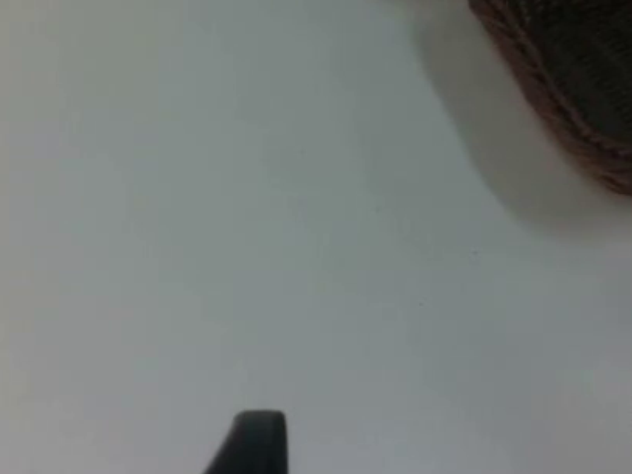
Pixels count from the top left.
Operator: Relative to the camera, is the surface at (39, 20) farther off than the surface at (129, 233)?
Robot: Yep.
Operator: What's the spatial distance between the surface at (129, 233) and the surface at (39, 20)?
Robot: Roughly 19.9 cm.
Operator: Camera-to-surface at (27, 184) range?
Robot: Roughly 53.7 cm.
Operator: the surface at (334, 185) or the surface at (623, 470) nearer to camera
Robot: The surface at (623, 470).
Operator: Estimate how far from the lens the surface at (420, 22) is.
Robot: Roughly 60.6 cm.
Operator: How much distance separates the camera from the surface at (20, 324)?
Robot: Roughly 47.8 cm.
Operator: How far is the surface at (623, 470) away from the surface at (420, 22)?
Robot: Roughly 31.1 cm.
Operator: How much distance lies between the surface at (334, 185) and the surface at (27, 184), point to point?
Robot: Roughly 17.3 cm.
